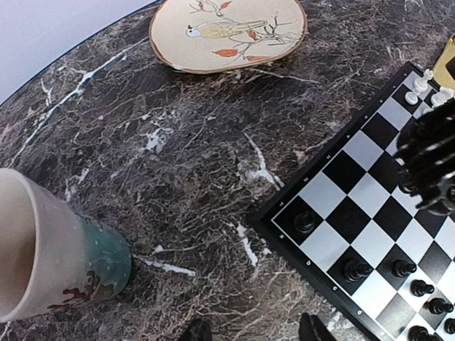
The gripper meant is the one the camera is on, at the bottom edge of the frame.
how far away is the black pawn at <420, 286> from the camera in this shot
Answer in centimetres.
19.8

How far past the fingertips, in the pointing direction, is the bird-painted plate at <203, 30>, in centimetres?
30.1

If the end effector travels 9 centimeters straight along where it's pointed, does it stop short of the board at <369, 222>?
yes

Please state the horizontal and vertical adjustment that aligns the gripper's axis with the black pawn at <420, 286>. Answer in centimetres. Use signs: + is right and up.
(14.8, -7.7)

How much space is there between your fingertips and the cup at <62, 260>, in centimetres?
11.4

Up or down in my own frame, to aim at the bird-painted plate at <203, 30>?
up

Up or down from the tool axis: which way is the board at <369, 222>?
down

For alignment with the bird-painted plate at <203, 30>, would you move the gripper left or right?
left

